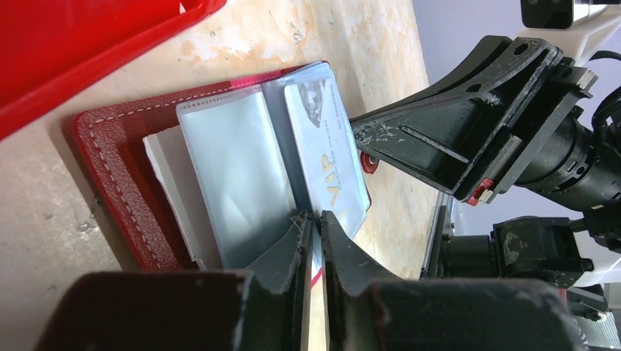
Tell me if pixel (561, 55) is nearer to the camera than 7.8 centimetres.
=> no
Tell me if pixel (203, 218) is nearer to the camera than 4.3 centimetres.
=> no
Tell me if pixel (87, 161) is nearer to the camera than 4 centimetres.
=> no
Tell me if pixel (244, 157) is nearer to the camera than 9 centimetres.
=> no
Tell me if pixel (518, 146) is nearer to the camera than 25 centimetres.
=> yes
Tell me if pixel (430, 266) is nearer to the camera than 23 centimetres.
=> no
